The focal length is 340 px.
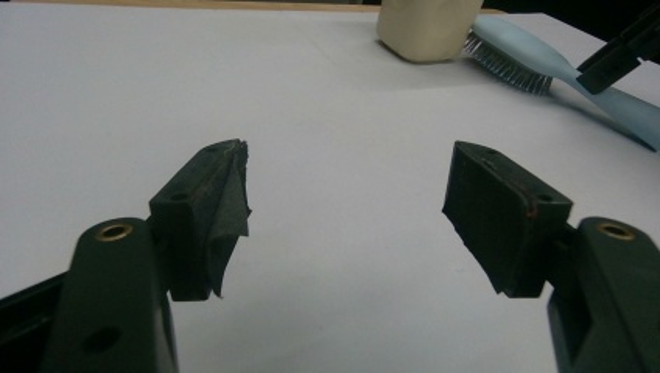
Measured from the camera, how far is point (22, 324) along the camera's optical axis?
2.41 inches

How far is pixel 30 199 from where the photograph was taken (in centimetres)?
15.2

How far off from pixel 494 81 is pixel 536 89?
0.043m

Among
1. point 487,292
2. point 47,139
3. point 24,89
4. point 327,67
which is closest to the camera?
point 487,292

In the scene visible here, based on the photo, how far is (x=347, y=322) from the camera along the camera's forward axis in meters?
0.136

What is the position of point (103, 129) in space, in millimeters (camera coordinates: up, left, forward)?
(33, 132, 197)

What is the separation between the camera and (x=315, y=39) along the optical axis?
14.26 inches

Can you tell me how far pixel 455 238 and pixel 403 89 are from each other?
0.567ft

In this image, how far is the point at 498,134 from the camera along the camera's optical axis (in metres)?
0.275

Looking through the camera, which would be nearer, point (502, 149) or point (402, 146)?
point (402, 146)

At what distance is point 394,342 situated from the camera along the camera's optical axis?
0.133 meters

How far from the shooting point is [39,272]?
0.129 m

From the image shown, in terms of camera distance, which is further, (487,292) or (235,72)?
(235,72)

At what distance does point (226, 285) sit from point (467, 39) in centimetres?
35.9

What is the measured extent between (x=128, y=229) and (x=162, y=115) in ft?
0.551

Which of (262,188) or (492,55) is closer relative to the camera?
(262,188)

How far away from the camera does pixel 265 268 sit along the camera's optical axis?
0.148 m

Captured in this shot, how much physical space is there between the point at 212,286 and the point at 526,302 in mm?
147

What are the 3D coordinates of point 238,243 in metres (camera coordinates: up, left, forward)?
(-0.026, 0.041, 0.155)

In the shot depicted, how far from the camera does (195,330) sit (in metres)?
0.123

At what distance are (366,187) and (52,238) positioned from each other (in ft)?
0.498

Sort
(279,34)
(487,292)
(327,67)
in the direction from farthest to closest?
(279,34) → (327,67) → (487,292)

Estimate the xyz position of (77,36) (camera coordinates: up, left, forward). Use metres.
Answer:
(0.125, 0.209, 0.278)
